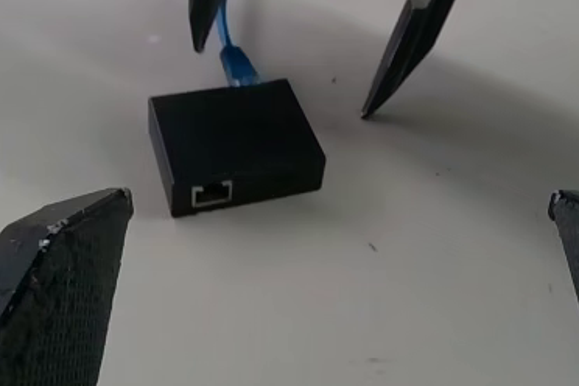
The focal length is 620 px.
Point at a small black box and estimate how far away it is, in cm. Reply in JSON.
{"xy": [232, 147], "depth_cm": 20.7}
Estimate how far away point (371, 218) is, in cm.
20.7
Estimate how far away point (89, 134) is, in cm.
21.7
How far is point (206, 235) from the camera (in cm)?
19.5
